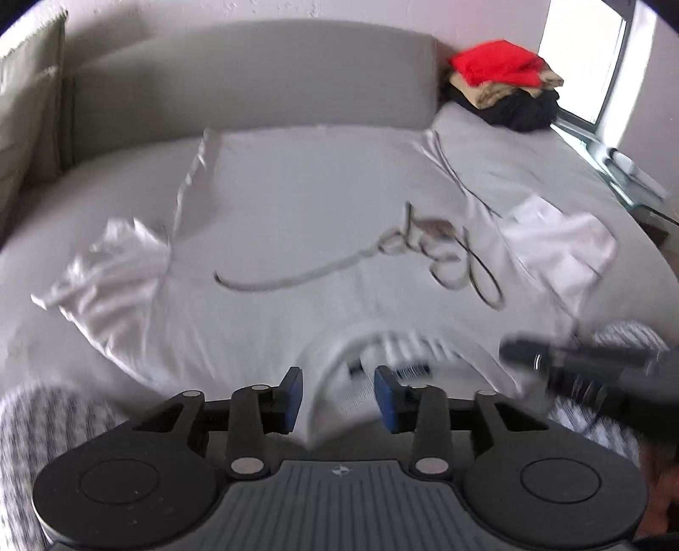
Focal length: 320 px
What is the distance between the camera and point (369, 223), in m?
0.319m

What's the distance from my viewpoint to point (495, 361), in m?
0.201m

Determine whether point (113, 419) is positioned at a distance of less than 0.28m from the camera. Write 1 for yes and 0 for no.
1

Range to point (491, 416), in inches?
3.0in

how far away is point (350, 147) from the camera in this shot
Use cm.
47.2cm

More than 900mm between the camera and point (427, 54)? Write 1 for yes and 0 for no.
0

